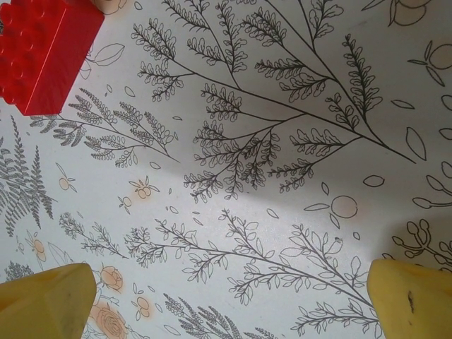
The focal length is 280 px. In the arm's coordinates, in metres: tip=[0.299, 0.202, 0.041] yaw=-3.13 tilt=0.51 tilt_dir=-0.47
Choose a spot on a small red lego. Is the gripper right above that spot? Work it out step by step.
Small red lego: at (49, 34)
Spot straight below the gripper: (260, 238)
Error right in the picture ≈ -0.089 m
Error up in the picture ≈ 0.088 m
Picture right, in the arm's axes = (cos(yaw), sin(yaw)) = (cos(-3.13), sin(-3.13)) = (-1.000, -0.012)
Picture up, in the arm's axes = (-sin(yaw), cos(yaw)) = (0.012, -1.000)
Move = error right × picture right + error up × picture up = -0.089 × (-1.000, -0.012) + 0.088 × (0.012, -1.000) = (0.090, -0.087) m
Goal = tip + move = (0.299, 0.202) + (0.090, -0.087) = (0.389, 0.115) m
Length of the move = √(0.090² + (-0.087)²) = 0.125 m
Lined up (within 0.02 m)? 0.125 ≥ 0.02, so no
